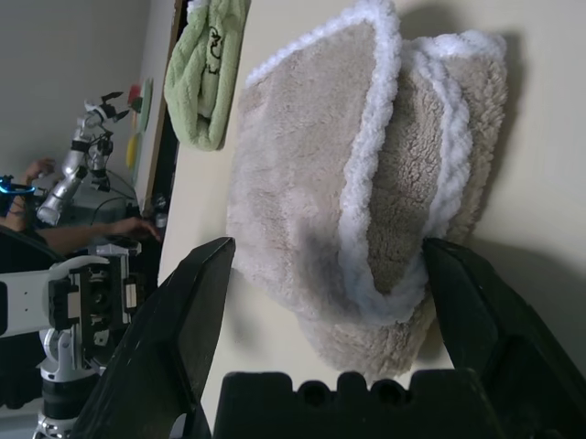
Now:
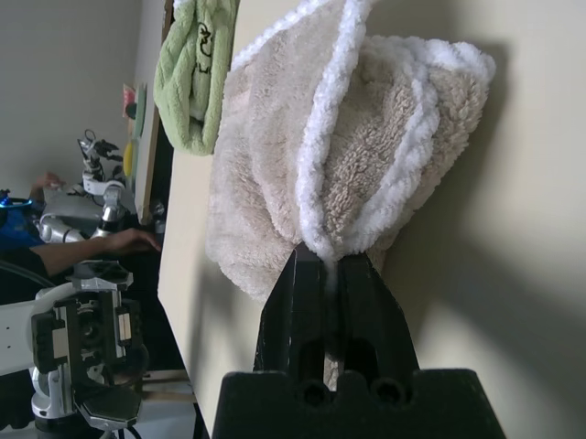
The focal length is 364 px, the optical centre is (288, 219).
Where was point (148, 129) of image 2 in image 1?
[153, 123]
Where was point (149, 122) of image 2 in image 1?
[154, 116]
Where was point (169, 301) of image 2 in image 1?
hidden
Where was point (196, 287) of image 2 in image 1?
hidden
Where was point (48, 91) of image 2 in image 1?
[55, 82]
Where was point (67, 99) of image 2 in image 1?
[73, 90]
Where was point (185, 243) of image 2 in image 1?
[187, 234]
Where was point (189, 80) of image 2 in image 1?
[199, 80]
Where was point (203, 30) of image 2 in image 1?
[214, 34]
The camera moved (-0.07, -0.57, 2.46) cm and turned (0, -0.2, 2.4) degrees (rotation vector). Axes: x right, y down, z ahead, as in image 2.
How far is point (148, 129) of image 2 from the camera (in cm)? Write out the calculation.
Match in image 1: (153, 123)
Lens distortion: small
With the camera's turn undone = (153, 123) rotated by (0, 0.2, -2.4) degrees = (151, 129)
Parallax in x = 151 - 148 = 3 px, too small to triangulate
Depth by eye ~ 114.6 cm
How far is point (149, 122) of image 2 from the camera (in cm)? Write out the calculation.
Match in image 1: (154, 116)
Lens distortion: small
With the camera's turn undone = (154, 116) rotated by (0, 0.2, -2.4) degrees = (151, 122)
Parallax in x = 151 - 149 = 2 px, too small to triangulate
Depth by eye ~ 113.5 cm
